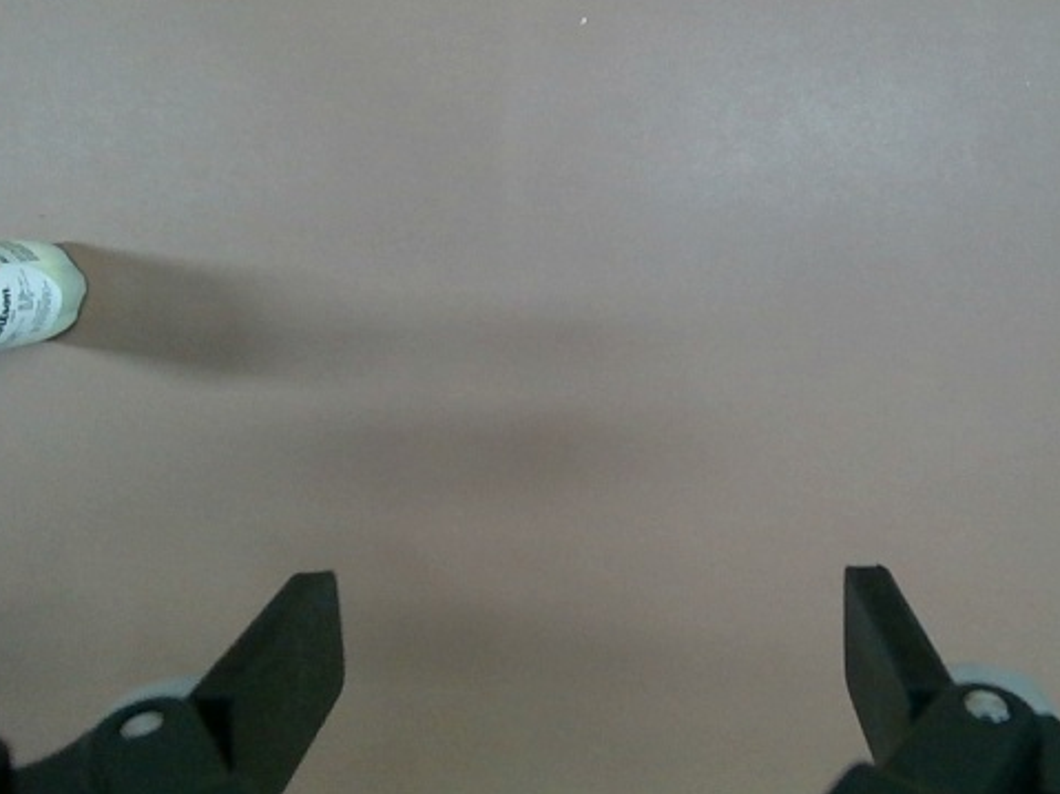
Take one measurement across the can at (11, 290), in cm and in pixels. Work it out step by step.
True size ≈ 6.9 cm
Opposite edges: (11, 242), (11, 346)
Size in the image = 346 − 242 = 104 px
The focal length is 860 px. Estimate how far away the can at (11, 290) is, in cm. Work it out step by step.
Distance = focal length × true size / size in the image = 860 × 6.9 / 104 = 57.1 cm
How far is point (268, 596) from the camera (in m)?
0.635
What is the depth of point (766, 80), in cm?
60.1
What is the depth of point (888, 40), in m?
0.598
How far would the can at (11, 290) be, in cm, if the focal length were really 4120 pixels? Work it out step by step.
Distance = focal length × true size / size in the image = 4120 × 6.9 / 104 = 273.3 cm
